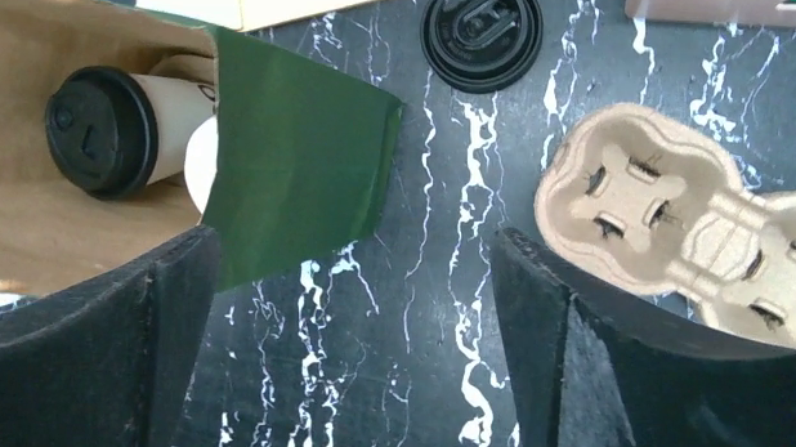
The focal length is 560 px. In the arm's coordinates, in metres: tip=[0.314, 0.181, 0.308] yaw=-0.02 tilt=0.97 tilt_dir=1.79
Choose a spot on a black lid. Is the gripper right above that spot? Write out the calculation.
Black lid: pixel (482, 14)
Spot straight below the gripper: (487, 213)
Error right in the image: about 0.003 m
Error up in the image: about 0.143 m
Image right, in the arm's axes = (cos(yaw), sin(yaw)) = (cos(-0.02), sin(-0.02)) = (1.000, -0.020)
Image up, in the arm's axes = (-sin(yaw), cos(yaw)) = (0.020, 1.000)
Move = error right * image right + error up * image up = 0.003 * (1.000, -0.020) + 0.143 * (0.020, 1.000) = (0.006, 0.143) m
Goal = tip + move = (0.314, 0.181) + (0.006, 0.143) = (0.320, 0.324) m
Distance to move = sqrt(0.006^2 + 0.143^2) = 0.143 m
Lined up (within 0.02 m)? 0.143 >= 0.02, so no
